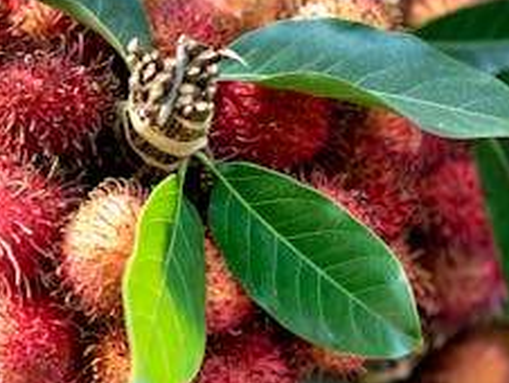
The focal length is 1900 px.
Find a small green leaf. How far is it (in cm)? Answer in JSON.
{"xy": [384, 77], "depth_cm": 71.8}
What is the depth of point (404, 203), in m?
0.79
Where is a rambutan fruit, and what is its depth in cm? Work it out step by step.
Location: (269, 125)
Endpoints: (212, 120), (329, 129)
Size in pixels = sqrt((329 - 212)^2 + (129 - 120)^2) = 117 px
True size ≈ 4.6 cm
Distance = focal length * true size / size in pixels = 1900 * 4.6 / 117 = 74.7 cm
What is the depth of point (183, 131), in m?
0.71
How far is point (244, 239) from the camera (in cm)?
71.6
